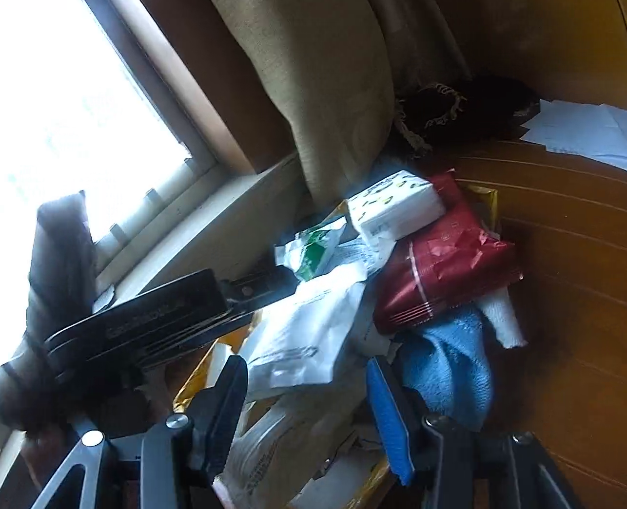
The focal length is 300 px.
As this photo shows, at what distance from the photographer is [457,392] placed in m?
0.12

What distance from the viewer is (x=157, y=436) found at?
62 millimetres

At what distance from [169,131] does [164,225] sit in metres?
0.15

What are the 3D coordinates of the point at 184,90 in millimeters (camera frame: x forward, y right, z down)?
(354, -180, -239)

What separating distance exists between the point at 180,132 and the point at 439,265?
1.418 ft

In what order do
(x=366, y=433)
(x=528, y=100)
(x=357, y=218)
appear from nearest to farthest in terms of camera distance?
(x=366, y=433) → (x=357, y=218) → (x=528, y=100)

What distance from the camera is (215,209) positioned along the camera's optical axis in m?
0.38

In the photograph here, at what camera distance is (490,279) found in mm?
136

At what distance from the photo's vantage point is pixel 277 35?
27.0cm

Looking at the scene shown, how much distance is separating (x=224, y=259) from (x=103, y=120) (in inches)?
12.29

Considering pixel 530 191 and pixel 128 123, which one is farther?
pixel 128 123

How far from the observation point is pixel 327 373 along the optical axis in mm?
126

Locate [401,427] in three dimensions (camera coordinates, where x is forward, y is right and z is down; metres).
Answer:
(0.072, 0.025, 0.048)

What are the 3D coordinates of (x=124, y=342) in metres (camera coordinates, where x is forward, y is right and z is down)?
(0.091, -0.070, 0.031)

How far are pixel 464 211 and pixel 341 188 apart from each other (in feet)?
0.77

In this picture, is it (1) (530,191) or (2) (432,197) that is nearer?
(2) (432,197)

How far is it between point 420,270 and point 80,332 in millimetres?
160

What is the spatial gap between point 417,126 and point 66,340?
19.47 inches

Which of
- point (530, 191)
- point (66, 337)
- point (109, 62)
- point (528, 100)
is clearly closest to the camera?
point (66, 337)

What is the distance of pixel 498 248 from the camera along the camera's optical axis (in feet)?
0.43

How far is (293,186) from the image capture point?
41.2 centimetres

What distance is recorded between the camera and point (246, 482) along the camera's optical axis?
10.7 centimetres

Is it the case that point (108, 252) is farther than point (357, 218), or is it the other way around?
point (108, 252)
